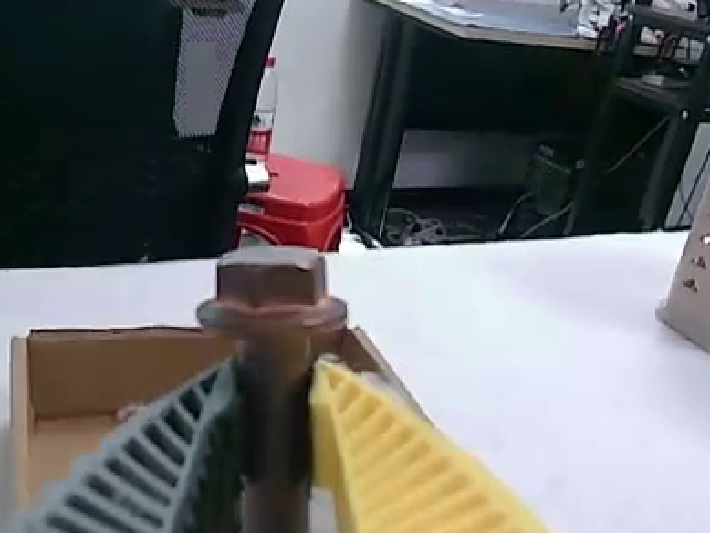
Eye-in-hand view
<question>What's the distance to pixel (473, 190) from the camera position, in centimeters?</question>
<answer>It's 258.9 centimeters away.</answer>
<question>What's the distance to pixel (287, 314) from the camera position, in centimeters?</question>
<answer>It's 11.5 centimeters away.</answer>
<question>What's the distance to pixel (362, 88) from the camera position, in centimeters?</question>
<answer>It's 245.6 centimeters away.</answer>
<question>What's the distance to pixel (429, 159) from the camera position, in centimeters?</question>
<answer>It's 248.7 centimeters away.</answer>
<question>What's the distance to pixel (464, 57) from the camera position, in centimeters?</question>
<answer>It's 227.5 centimeters away.</answer>
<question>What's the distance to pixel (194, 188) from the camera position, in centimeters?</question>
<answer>It's 86.2 centimeters away.</answer>
